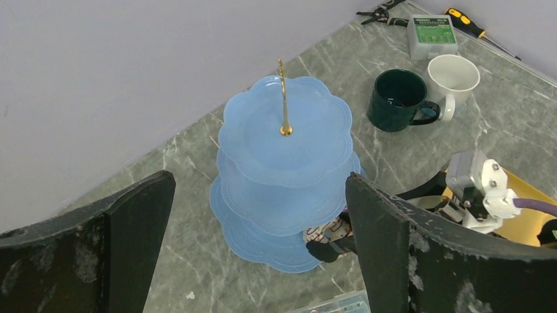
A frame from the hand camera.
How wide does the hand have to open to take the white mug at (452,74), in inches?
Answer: About 3.3 inches across.
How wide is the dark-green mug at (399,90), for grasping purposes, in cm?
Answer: I'd estimate 9.8 centimeters.
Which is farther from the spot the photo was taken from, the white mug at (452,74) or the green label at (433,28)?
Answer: The green label is the more distant one.
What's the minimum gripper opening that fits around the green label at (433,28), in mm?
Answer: Somewhere near 75 millimeters.
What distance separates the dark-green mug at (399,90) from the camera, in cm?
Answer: Approximately 59.4 centimeters.
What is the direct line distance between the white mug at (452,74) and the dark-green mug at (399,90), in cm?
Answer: About 10.2 centimeters.
